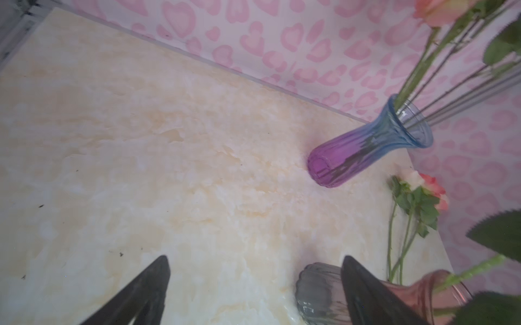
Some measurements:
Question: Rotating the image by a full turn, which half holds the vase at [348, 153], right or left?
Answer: Right.

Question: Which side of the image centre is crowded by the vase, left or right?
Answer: Right.

